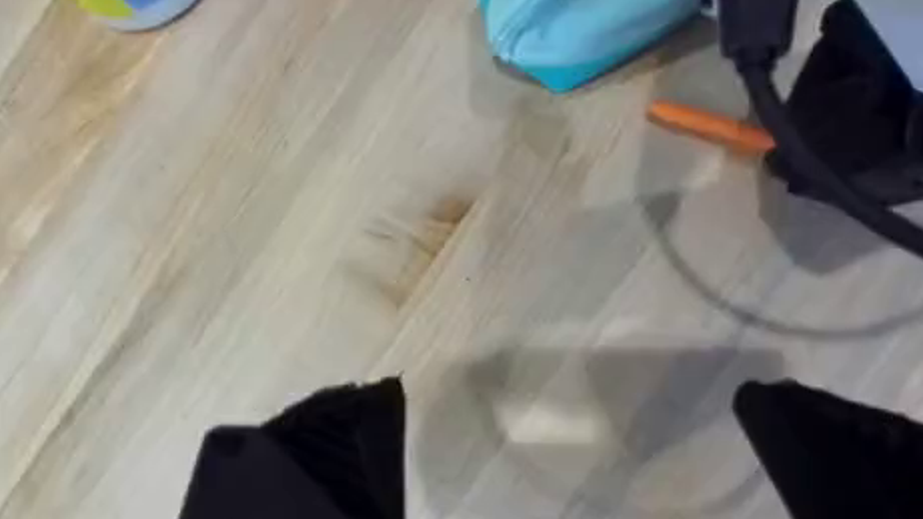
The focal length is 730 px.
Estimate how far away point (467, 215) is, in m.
0.41
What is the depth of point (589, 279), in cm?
39.2
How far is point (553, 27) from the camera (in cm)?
35.3
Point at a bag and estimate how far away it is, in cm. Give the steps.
Pixel: (569, 25)
Opposite edges: (487, 34), (665, 34)
Apparent span = 665 - 487 = 178 px
Actual span: about 9.1 cm
Depth = focal length * actual span / apparent span = 730 * 9.1 / 178 = 37.3 cm
